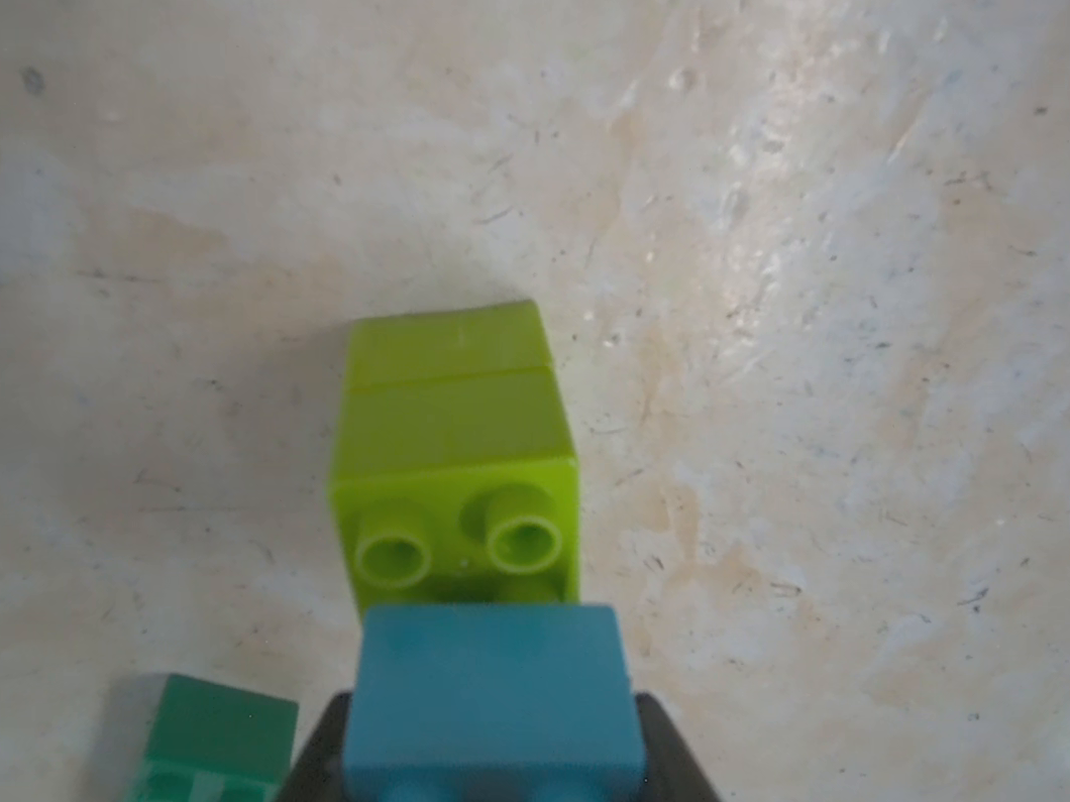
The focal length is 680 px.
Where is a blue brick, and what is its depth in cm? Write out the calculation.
Location: (495, 754)
Opposite edges: (344, 742), (642, 742)
Size in pixels = 642 − 344 = 298 px
Physical size ≈ 3.1 cm
Depth = focal length × physical size ÷ size in pixels = 680 × 3.1 ÷ 298 = 7.1 cm
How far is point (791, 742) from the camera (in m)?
0.190
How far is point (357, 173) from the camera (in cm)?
9.9
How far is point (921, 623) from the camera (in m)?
0.167
